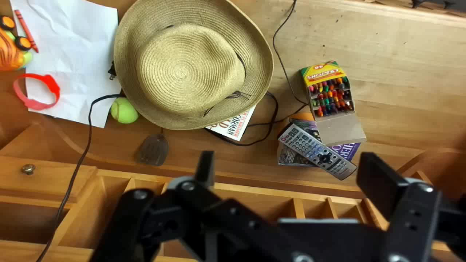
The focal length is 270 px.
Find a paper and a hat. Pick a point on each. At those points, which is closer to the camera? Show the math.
Paper: pixel (71, 24), depth ≈ 53.1 cm
Hat: pixel (193, 57), depth ≈ 47.7 cm
Depths: 47.7 < 53.1
Closer to the camera: hat
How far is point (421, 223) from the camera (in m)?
0.086
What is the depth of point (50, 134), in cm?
66.5
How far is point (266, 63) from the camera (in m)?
0.551
